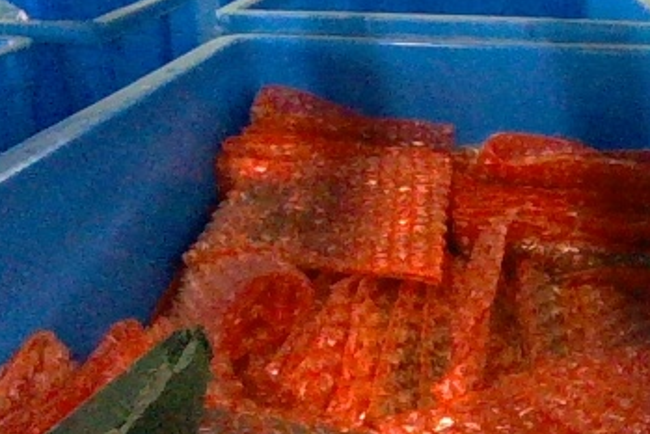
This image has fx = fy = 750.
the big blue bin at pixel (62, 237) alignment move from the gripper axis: 6.9 inches left, 4.5 inches down
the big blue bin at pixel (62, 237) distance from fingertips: 11.0 inches
